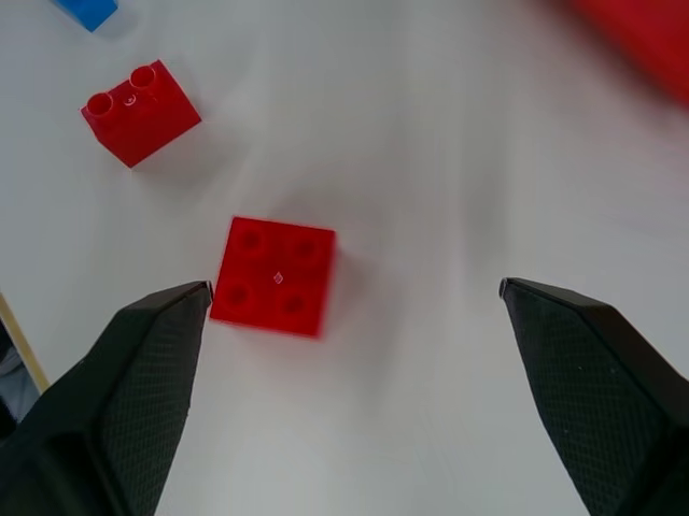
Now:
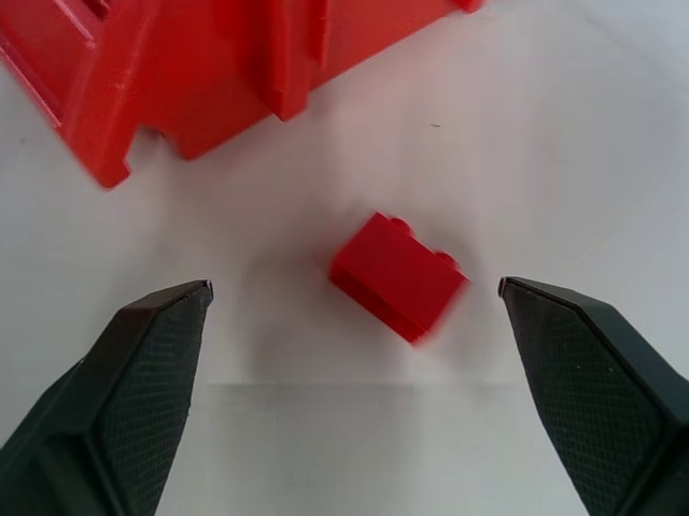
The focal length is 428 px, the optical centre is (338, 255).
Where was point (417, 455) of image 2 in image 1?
out of view
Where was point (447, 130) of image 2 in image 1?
out of view
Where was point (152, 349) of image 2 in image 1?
on the gripper
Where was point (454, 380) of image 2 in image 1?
out of view
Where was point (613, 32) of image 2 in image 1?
out of view
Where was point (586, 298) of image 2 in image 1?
on the gripper
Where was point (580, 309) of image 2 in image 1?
on the gripper
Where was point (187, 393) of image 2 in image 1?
on the gripper
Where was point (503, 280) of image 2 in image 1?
on the gripper
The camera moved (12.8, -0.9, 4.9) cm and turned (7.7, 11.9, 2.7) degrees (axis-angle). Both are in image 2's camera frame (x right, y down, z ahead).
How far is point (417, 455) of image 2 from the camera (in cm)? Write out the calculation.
In image 1: out of view, so can't triangulate
Depth ≈ 10.2 cm
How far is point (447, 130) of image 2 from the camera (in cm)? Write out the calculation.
In image 1: out of view, so can't triangulate
Depth ≈ 14.2 cm
